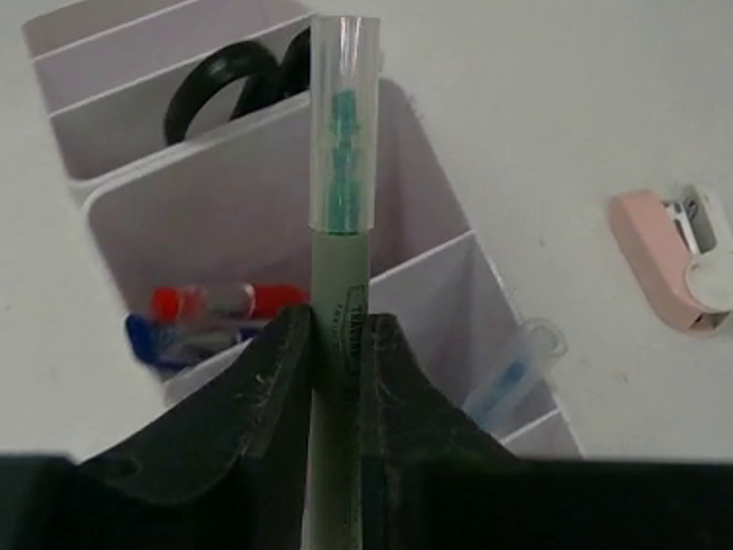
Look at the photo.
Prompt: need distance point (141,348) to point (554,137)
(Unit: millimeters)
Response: Around 246 mm, point to point.

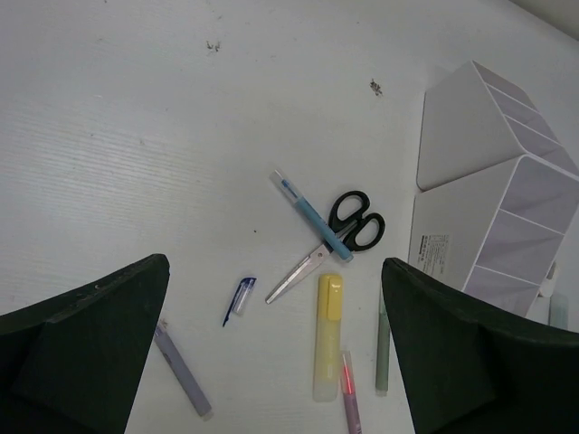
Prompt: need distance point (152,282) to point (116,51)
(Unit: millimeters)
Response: Around 278 mm, point to point.

